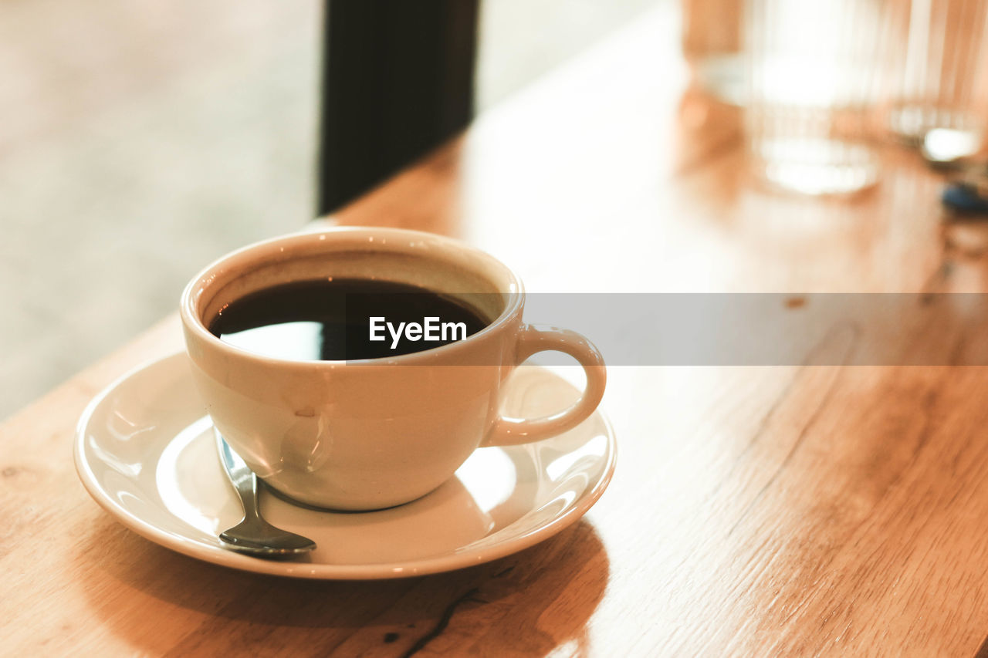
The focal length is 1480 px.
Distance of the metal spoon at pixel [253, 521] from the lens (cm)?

I'd estimate 39.3 cm.

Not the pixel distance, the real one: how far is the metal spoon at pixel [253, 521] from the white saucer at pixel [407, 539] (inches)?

That's roughly 1.6 in.

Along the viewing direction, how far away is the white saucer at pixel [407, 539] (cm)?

I'd say 39.7 cm.

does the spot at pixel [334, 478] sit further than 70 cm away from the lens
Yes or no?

No.

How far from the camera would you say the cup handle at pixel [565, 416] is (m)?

Roughly 0.421 m from the viewpoint.

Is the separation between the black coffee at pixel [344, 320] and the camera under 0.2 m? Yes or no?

No.

